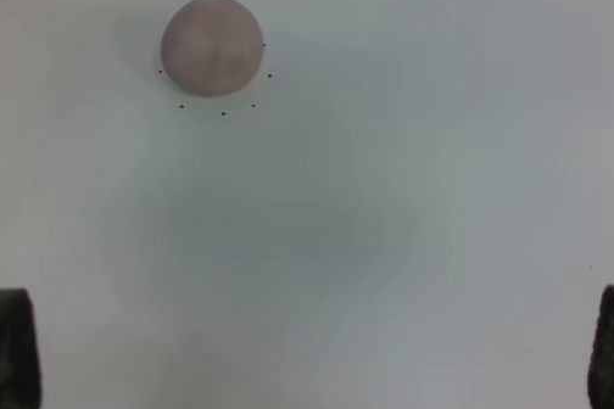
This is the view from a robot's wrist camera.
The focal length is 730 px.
**How far forward until the jaws are level with the peach at (213, 41) (millimeters)? Tell me briefly.**
382mm from the fingertips.

**gripper axis vs the peach at (213, 41): inside 40mm? (yes/no)**
No.

